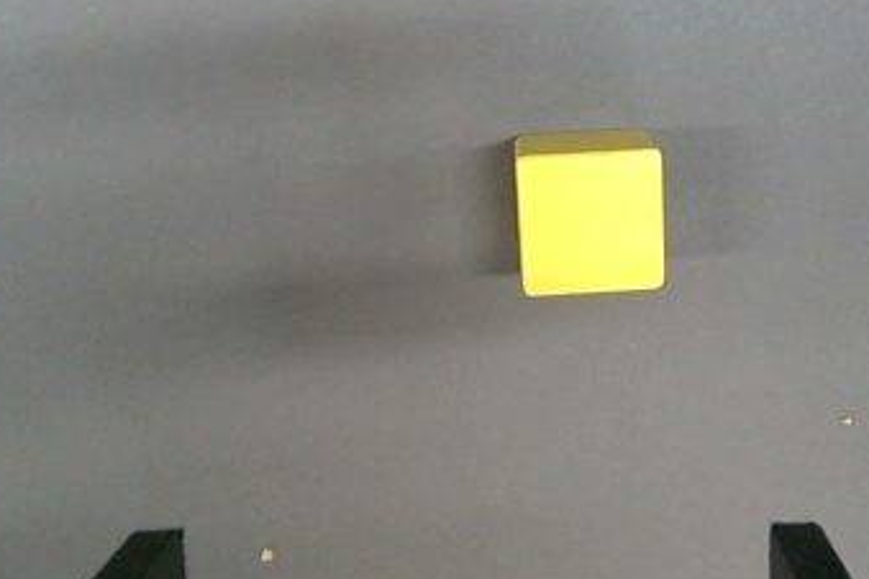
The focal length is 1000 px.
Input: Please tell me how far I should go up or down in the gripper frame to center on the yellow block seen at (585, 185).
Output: 3.8 centimeters up
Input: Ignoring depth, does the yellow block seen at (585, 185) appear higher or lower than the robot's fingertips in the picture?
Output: higher
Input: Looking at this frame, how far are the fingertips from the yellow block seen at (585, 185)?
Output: ~18.5 centimeters
